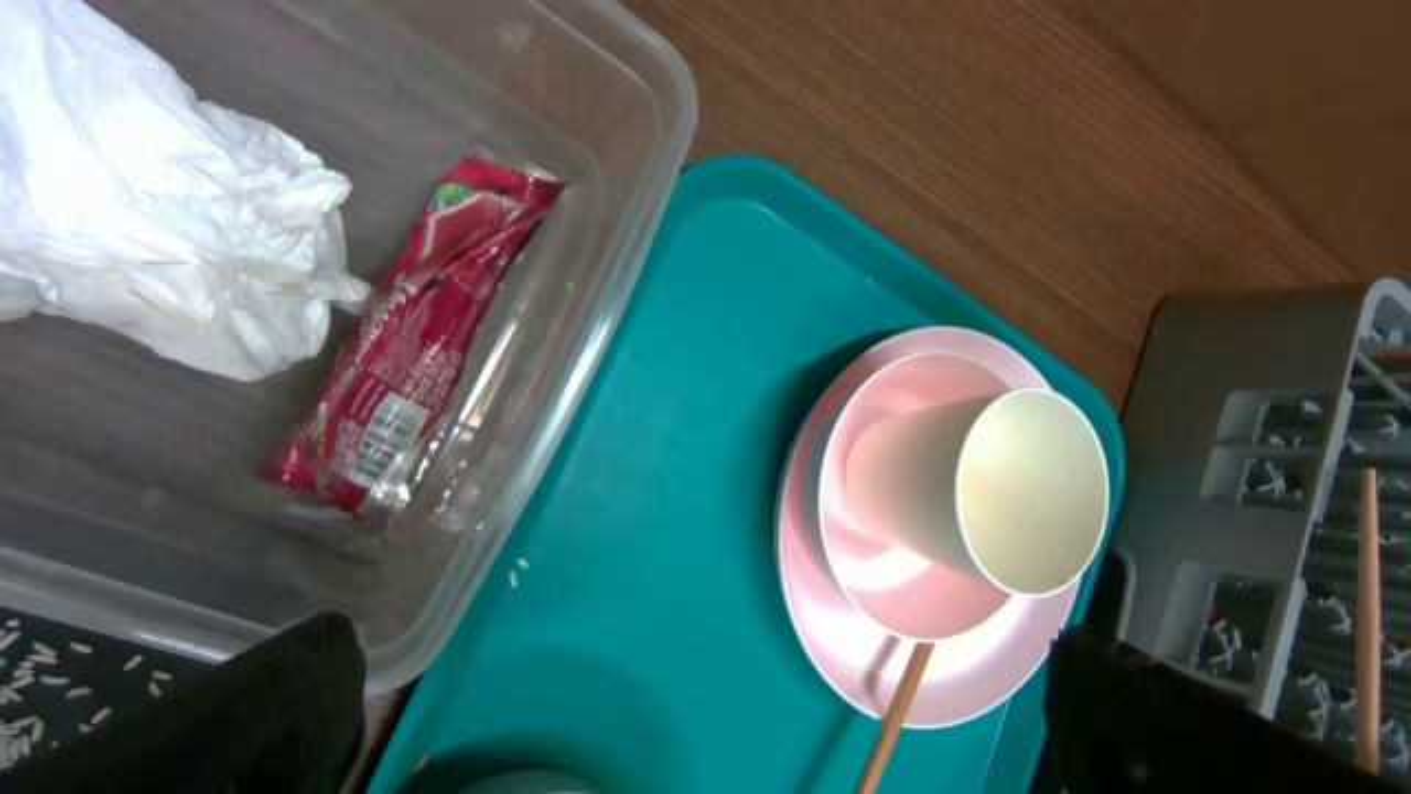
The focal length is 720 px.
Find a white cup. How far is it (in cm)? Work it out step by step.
Location: (973, 473)
Edge pixels: (872, 428), (1106, 521)
Size in the image = √((1106 − 872)² + (521 − 428)²) = 252 px
True size ≈ 9.5 cm
Depth = focal length × true size ÷ size in the image = 720 × 9.5 ÷ 252 = 27.1 cm
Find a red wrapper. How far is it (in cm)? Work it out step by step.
Location: (393, 376)
Edge pixels: (322, 498), (514, 171)
Size in the image = √((514 − 322)² + (498 − 171)²) = 379 px
True size ≈ 13.2 cm
Depth = focal length × true size ÷ size in the image = 720 × 13.2 ÷ 379 = 25.1 cm
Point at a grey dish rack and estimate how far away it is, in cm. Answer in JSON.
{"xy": [1271, 387], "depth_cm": 35.9}
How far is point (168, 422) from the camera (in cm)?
22.9
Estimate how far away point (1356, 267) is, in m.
0.515
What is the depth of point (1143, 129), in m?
0.432
